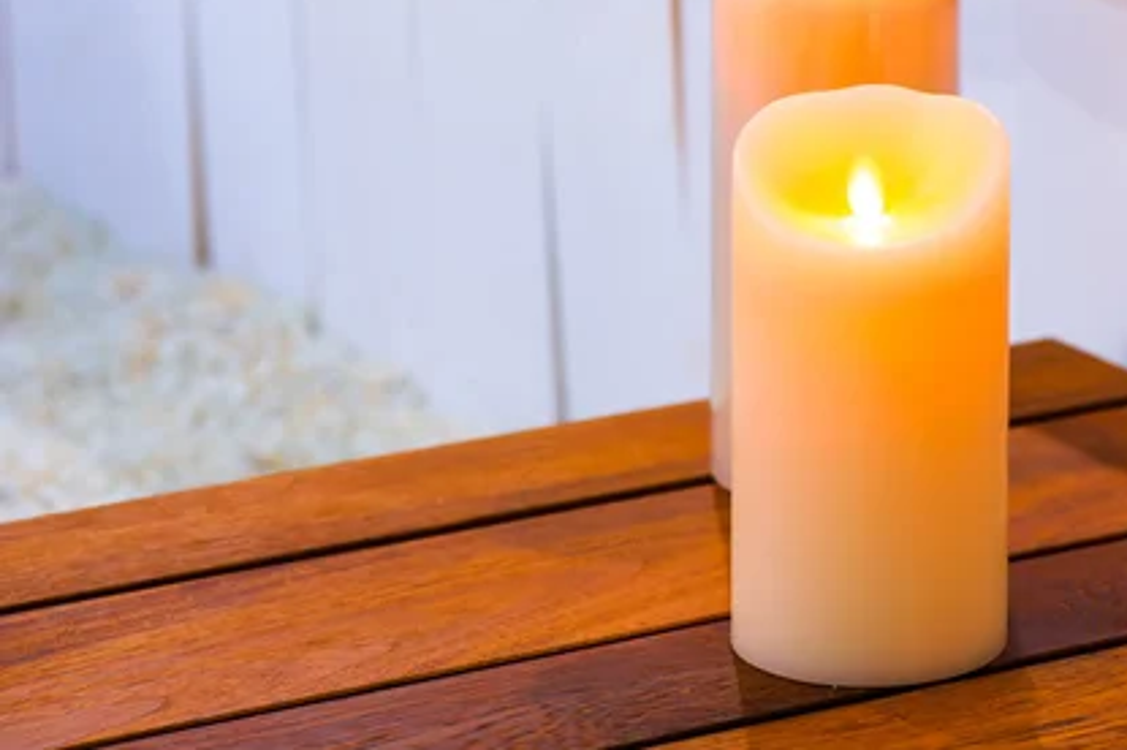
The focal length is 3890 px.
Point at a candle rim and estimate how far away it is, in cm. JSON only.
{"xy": [911, 96], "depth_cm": 121.3}
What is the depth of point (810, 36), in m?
1.30
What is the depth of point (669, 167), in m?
1.84
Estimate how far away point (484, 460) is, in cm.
138.8
